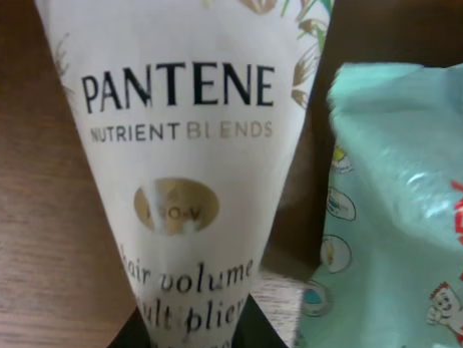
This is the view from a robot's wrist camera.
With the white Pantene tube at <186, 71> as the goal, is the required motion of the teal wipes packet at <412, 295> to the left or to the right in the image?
left
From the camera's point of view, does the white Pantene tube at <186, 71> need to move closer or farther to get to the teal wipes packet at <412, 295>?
farther
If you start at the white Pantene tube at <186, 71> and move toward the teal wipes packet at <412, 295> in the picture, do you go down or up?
down
